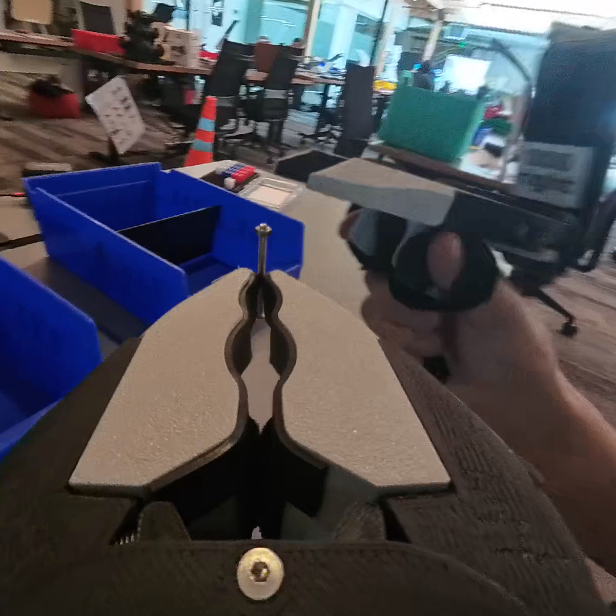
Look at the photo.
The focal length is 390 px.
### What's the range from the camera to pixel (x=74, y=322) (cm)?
The depth is 26.6 centimeters.

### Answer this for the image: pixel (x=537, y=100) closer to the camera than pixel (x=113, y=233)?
Yes

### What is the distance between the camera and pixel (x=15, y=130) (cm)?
Estimated at 324.2 centimeters.

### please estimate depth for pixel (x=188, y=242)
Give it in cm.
The camera is 53.6 centimeters from pixel (x=188, y=242).

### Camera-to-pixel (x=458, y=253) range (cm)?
The depth is 17.3 centimeters.

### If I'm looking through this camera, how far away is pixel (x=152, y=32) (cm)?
253.3 centimeters or so.

